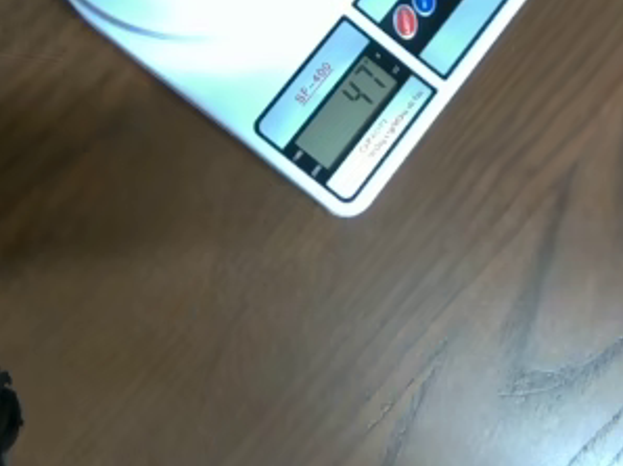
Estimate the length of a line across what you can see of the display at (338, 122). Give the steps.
Actual size ≈ 5.2 cm
Edges: (312, 156), (382, 67)
Size in the image = √((382 − 312)² + (156 − 67)²) = 113 px
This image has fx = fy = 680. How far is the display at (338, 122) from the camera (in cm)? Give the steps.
Depth = focal length × actual size ÷ size in the image = 680 × 5.2 ÷ 113 = 31.3 cm
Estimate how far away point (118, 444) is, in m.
0.29
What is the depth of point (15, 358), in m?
0.30
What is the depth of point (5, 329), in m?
0.30
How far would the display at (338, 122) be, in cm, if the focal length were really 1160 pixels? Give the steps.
Depth = focal length × actual size ÷ size in the image = 1160 × 5.2 ÷ 113 = 53.4 cm
